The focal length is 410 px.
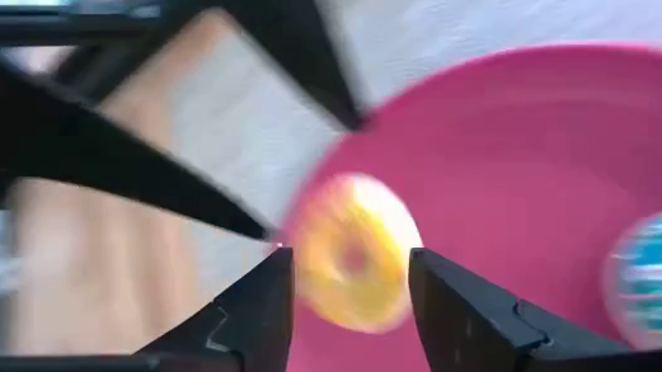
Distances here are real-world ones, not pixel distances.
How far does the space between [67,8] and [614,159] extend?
1.130 ft

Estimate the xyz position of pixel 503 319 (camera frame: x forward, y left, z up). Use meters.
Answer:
(0.067, -0.028, -0.022)

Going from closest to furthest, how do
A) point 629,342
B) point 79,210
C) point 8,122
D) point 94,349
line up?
point 8,122 → point 629,342 → point 94,349 → point 79,210

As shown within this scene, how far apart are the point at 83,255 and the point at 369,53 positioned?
0.848 feet

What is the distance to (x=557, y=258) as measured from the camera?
14.5 centimetres

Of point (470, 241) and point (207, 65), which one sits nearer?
point (470, 241)

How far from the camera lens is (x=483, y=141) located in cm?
16.8

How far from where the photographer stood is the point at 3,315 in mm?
348

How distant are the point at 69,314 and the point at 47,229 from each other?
0.093 meters

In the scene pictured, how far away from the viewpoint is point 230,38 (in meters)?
0.289

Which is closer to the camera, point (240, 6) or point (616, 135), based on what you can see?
point (240, 6)

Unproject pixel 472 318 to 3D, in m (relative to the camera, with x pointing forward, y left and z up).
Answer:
(0.073, -0.025, -0.023)

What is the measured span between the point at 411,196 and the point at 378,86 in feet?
0.214

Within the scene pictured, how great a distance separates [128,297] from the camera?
265mm

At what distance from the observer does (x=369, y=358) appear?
0.549ft

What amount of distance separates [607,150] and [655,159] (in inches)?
0.52

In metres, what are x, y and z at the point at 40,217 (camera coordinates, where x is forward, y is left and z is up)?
(0.362, 0.263, -0.029)

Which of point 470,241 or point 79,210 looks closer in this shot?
point 470,241

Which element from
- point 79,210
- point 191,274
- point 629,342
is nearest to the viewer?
point 629,342

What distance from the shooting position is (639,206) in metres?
0.137

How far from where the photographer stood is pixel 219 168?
25.6cm

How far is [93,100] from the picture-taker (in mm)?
357

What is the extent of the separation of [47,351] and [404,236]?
1.010ft
